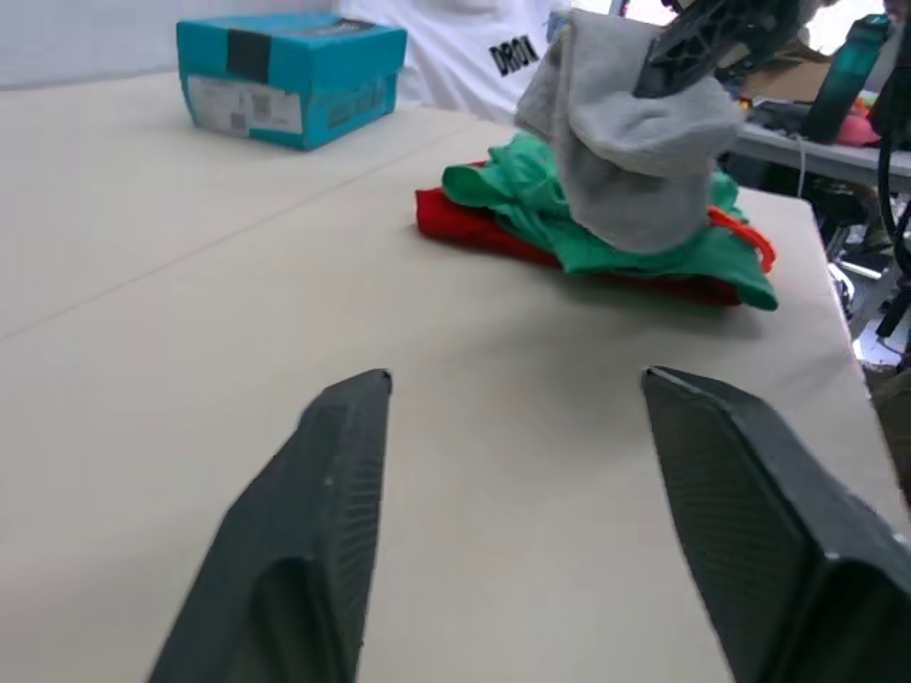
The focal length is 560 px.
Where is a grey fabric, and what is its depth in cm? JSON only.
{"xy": [634, 157], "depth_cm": 24.7}
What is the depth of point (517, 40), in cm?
95.3
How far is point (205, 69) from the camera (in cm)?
51.9
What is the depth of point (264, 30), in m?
0.502
